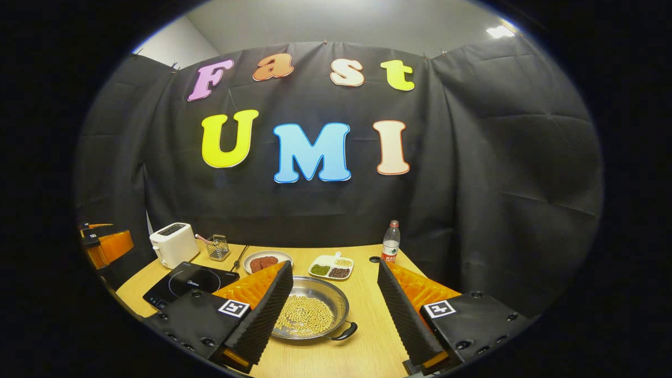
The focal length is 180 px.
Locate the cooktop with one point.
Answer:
[189,282]

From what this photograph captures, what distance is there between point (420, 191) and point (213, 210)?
1091mm

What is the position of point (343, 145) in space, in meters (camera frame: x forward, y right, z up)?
(0.830, 0.037, 0.238)

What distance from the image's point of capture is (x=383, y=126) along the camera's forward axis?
836mm

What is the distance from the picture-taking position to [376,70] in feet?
2.643

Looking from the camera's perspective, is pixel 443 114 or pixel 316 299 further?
pixel 443 114

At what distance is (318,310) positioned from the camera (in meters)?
0.402

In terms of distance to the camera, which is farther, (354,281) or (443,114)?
(443,114)

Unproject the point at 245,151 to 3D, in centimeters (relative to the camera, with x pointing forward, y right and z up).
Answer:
(75.9, -42.9, 20.1)

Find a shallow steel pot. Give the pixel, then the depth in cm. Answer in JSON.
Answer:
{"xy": [314, 313], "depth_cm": 39.2}

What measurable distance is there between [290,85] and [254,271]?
0.986 meters

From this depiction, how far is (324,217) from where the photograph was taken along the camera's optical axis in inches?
33.47

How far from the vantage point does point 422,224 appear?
0.872 metres

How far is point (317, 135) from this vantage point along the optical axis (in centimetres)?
80.9

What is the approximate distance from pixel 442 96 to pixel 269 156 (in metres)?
1.043

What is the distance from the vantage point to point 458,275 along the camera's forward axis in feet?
2.210

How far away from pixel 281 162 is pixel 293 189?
0.496 feet

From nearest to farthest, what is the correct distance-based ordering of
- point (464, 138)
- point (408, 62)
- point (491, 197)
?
point (491, 197) → point (464, 138) → point (408, 62)

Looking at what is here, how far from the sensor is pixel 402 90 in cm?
82.9
